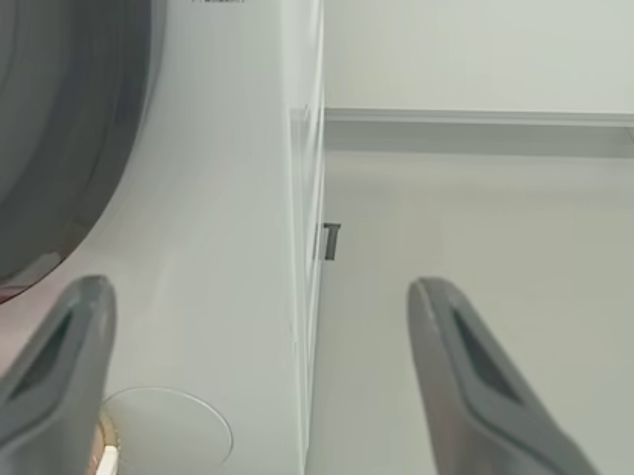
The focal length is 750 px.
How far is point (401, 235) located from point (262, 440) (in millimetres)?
434

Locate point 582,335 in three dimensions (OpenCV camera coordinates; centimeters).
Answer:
(26.7, 9.9, 79.9)

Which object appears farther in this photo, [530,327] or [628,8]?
[628,8]

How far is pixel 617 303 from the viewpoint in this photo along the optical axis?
843mm

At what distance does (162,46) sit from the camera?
386mm

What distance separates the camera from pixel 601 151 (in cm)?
111.6

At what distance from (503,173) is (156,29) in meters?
0.773

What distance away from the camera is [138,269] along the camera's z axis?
1.543 feet

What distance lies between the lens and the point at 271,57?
0.389 m

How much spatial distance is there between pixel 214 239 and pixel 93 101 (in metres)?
0.129

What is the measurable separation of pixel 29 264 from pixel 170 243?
0.280ft

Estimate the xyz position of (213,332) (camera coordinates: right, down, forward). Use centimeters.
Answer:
(-6.9, 6.3, 50.0)

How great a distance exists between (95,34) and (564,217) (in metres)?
0.764

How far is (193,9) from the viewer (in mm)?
376

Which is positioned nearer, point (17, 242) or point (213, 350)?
point (17, 242)

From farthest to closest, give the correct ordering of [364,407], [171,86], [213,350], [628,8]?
[628,8]
[364,407]
[213,350]
[171,86]

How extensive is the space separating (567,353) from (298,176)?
1.406 feet

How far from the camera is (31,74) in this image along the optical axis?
0.360 meters

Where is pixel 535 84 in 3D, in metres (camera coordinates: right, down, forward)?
(0.289, -0.204, 1.040)

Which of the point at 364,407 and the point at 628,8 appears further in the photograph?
the point at 628,8

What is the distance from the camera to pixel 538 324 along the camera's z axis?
809 millimetres

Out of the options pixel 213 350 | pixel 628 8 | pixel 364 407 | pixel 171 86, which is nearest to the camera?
pixel 171 86

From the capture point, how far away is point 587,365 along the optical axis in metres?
0.760
